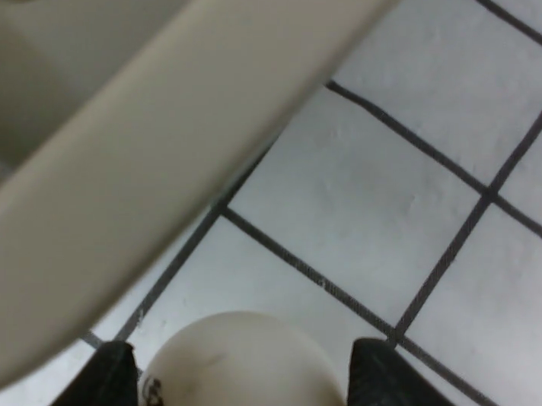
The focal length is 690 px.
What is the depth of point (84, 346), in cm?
14.3
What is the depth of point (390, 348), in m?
0.112
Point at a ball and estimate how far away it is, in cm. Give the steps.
Pixel: (243, 404)
Endpoints: (140, 394), (342, 394)
Apparent span = 342 - 140 = 202 px
Physical span: about 3.2 cm
Distance from the camera = focal length * physical span / apparent span = 690 * 3.2 / 202 = 10.9 cm
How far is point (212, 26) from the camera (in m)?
0.064
